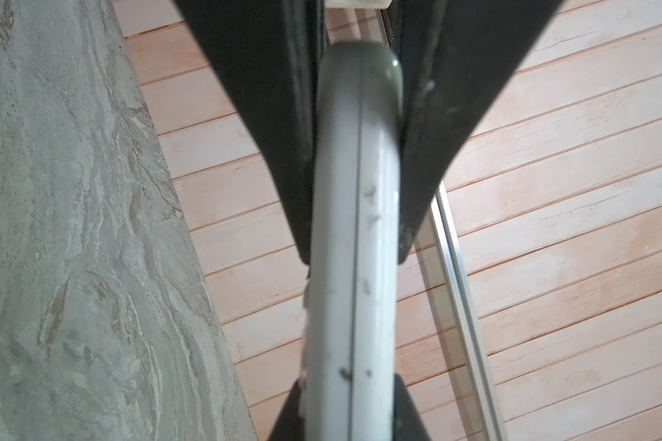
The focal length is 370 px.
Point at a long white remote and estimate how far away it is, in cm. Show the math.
Position in the image: (354, 204)
Edge pixels: (309, 280), (396, 282)
Apparent size = √((396 - 309)² + (282 - 280)²) = 87 px
Physical size ≈ 1.6 cm
Depth = focal length × physical size / apparent size = 370 × 1.6 / 87 = 6.8 cm
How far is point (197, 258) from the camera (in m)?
0.54
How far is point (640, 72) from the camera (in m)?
0.65
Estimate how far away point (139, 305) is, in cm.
36.5
